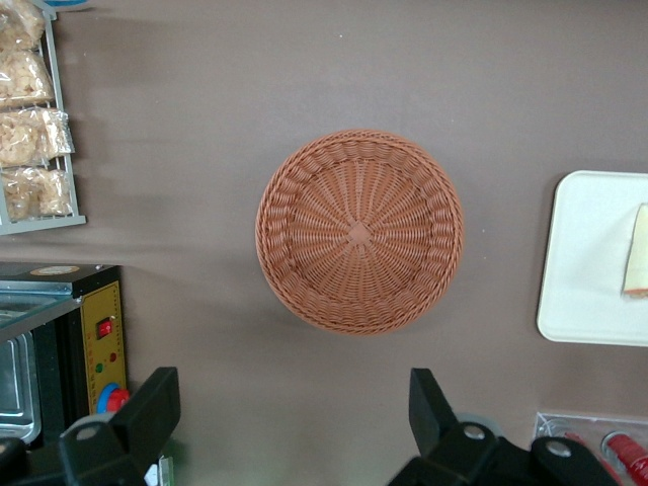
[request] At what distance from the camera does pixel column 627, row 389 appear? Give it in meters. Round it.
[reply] 0.64m
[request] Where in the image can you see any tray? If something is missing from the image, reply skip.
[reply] column 582, row 263
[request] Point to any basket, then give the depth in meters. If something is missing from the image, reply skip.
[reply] column 359, row 231, 0.60m
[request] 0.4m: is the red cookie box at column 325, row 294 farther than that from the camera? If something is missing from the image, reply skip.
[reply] skip
